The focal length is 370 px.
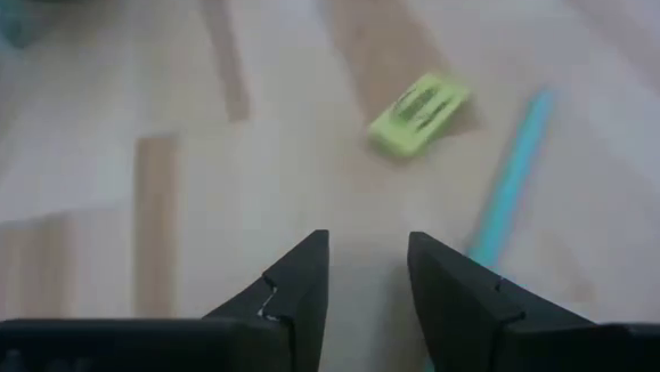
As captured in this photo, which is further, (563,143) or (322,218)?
(563,143)

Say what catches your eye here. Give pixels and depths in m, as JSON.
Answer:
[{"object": "pen", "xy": [510, 174], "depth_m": 0.135}]

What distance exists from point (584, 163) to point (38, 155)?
0.204 meters

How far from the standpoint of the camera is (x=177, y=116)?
14.5cm

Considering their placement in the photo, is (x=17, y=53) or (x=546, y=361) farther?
(x=17, y=53)

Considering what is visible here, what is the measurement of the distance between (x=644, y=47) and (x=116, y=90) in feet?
0.814

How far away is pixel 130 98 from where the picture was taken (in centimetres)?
15.0

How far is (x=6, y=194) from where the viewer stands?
125mm

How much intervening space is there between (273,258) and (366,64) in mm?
97

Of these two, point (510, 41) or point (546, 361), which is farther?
point (510, 41)

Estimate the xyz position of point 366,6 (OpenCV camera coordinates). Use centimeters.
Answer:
(1.9, -9.3, 18.9)

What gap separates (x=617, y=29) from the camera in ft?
0.613

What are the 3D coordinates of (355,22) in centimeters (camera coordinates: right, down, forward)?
(1.2, -8.1, 18.1)

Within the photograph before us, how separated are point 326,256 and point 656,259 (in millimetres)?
111

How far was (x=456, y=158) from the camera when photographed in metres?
0.139

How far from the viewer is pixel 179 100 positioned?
150 mm

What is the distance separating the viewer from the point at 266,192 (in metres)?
0.129

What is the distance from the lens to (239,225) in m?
0.122
